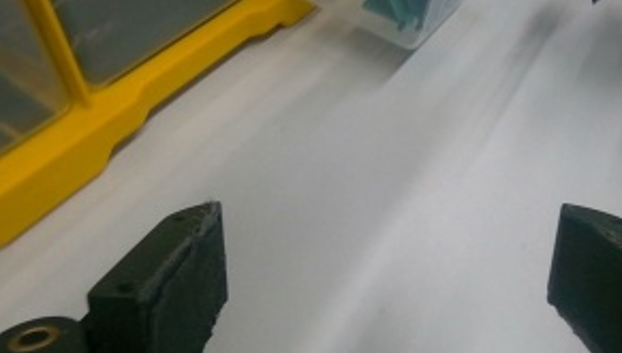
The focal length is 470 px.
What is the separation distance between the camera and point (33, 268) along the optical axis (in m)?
0.18

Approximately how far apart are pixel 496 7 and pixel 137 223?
27.6 cm

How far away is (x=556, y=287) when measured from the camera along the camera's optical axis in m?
0.09

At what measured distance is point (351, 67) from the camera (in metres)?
0.27

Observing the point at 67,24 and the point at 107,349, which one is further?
the point at 67,24

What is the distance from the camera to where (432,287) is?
18.2cm

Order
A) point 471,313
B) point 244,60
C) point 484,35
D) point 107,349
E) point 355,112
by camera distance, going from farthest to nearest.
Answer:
point 484,35 > point 244,60 > point 355,112 > point 471,313 > point 107,349

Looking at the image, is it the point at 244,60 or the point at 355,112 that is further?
the point at 244,60

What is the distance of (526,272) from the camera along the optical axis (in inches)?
7.37

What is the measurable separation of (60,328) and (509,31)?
315 millimetres

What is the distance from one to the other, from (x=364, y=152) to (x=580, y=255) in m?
0.15

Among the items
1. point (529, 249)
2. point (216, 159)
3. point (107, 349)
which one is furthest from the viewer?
point (216, 159)

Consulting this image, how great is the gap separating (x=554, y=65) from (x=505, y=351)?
19.7 cm

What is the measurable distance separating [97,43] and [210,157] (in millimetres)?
65

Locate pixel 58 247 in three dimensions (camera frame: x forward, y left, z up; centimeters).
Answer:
(18.9, 9.9, -2.8)

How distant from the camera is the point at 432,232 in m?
0.20

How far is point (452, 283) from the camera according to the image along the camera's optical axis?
18.3cm

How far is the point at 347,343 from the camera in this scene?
16.6 centimetres

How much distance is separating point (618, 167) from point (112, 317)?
0.820ft

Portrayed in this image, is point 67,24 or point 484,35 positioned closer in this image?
point 67,24

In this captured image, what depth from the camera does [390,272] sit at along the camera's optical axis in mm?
186

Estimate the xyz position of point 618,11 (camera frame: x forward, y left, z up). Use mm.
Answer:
(326, -224, 120)

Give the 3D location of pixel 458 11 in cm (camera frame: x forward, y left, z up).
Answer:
(31.8, -10.2, 11.3)
